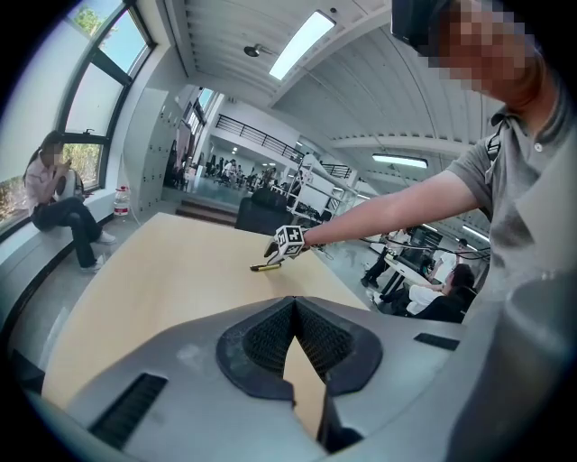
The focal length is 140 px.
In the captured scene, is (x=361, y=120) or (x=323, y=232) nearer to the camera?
(x=323, y=232)

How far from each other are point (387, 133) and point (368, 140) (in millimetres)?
476

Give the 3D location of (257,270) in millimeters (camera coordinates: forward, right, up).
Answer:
(559, -149, -147)

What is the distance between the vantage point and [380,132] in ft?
6.26

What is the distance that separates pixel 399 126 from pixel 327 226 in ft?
8.49

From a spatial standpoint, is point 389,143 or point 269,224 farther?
point 389,143

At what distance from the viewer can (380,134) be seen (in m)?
2.00

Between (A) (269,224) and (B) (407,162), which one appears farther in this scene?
(B) (407,162)

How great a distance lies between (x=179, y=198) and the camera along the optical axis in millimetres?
2203

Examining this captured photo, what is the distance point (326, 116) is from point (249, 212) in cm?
259.8

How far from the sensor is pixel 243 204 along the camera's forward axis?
1194 mm

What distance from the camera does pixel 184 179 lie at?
2.40m

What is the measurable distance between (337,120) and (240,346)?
3283mm

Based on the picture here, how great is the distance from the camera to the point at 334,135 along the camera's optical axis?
2.81 metres

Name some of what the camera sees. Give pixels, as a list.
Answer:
- person (53, 204)
- knife (262, 268)
- table (153, 272)

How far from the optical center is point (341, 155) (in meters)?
3.42

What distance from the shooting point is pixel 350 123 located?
2097 mm

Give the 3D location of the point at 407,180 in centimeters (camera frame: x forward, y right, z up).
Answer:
(298.3, 313.3, 152.5)
